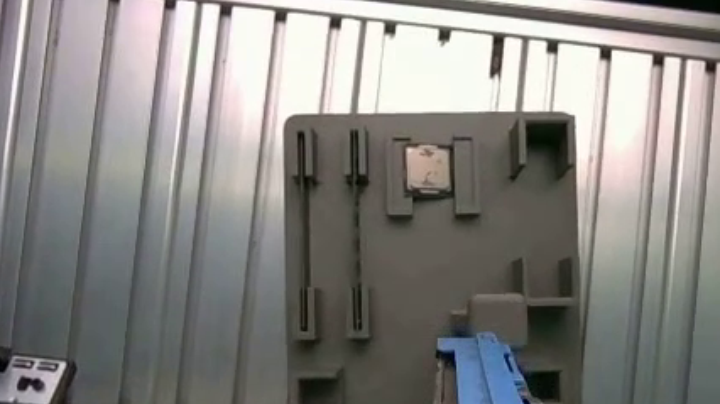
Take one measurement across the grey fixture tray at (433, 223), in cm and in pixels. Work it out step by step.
Real span ~ 19.9 cm
Edge pixels: (288, 270), (577, 264)
Apparent span = sqrt((577 - 288)**2 + (270 - 264)**2) = 289 px
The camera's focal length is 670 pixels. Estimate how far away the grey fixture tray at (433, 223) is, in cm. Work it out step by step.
Distance from the camera = focal length * real span / apparent span = 670 * 19.9 / 289 = 46.1 cm
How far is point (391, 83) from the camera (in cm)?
48.6
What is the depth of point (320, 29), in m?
0.484
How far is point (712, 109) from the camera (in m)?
0.497
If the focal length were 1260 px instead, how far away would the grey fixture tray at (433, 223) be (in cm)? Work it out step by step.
Distance from the camera = focal length * real span / apparent span = 1260 * 19.9 / 289 = 86.8 cm
